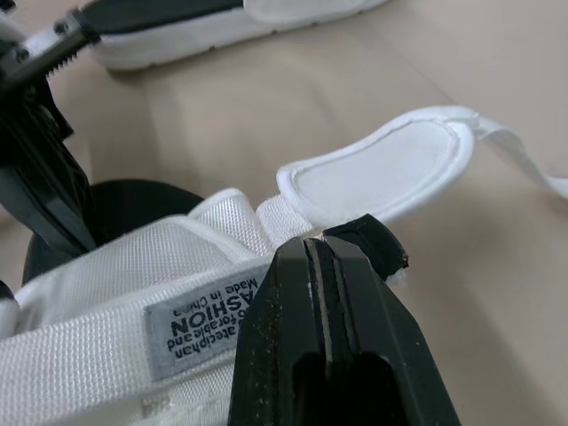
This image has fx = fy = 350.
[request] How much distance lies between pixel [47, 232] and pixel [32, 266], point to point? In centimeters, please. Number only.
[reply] 2
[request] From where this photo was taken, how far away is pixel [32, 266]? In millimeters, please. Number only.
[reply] 148
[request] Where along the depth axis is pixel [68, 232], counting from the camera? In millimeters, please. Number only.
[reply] 141
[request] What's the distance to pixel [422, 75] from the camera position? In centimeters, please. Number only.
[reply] 26
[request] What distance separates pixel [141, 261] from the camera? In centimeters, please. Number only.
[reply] 12
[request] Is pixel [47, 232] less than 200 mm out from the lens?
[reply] Yes.
